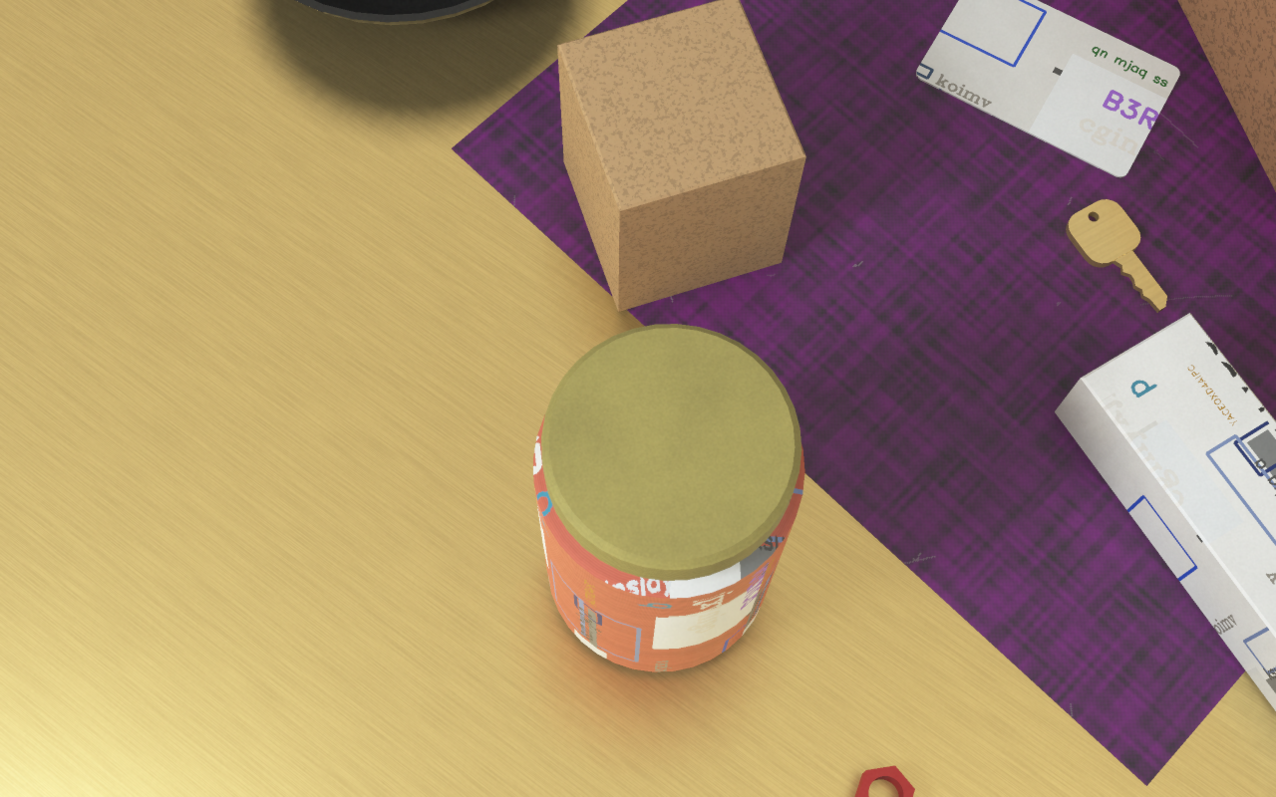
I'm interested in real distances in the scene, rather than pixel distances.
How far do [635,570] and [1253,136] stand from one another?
320mm

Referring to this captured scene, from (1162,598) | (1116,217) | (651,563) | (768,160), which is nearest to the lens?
(651,563)

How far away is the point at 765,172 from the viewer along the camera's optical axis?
0.49 metres

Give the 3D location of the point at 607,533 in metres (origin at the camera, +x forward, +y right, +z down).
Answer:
(0.392, -0.008, 0.034)

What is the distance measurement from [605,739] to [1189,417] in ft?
0.70

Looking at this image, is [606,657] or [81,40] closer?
[606,657]

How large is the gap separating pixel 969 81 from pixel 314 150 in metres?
0.24

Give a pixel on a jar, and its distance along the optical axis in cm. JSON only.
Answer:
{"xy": [666, 493], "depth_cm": 39.6}

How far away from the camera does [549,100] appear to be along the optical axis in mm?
581

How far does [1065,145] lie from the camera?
576 millimetres

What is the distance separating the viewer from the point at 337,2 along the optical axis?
0.57m

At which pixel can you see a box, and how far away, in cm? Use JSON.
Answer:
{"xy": [678, 150], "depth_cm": 48.6}

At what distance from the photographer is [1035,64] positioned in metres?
0.59

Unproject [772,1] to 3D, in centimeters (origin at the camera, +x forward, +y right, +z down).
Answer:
(59.7, 5.1, -15.1)

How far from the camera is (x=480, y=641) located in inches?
20.04

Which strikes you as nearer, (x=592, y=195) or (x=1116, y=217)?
(x=592, y=195)

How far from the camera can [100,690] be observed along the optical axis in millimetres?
501

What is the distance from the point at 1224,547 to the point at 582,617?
0.661 ft

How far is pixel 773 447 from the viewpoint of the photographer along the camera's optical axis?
0.40 m
